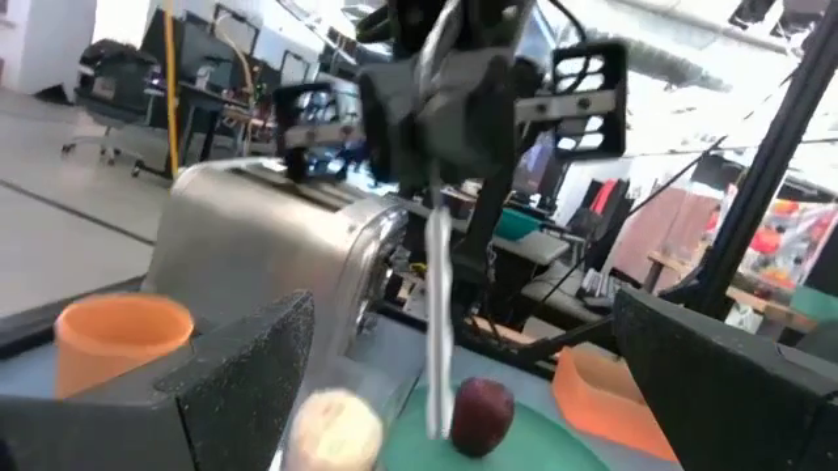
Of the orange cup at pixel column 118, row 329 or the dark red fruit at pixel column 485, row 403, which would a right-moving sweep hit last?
The dark red fruit.
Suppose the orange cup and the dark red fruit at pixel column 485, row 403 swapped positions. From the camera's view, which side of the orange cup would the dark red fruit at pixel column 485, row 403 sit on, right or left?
Left.
